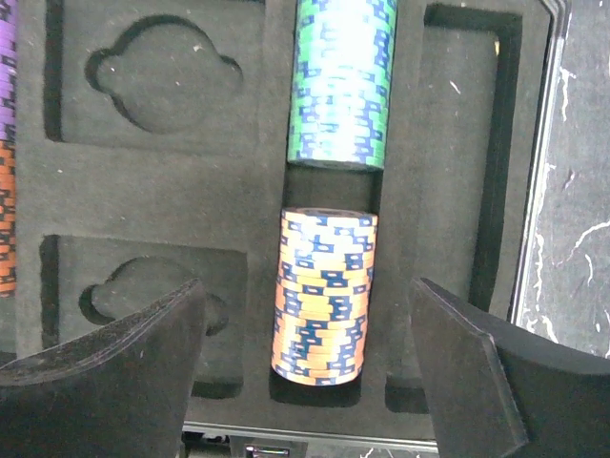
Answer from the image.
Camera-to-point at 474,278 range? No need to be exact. ~19 centimeters.
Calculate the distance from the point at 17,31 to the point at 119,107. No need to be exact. ~5 centimeters.
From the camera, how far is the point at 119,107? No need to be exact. ~19 centimeters.
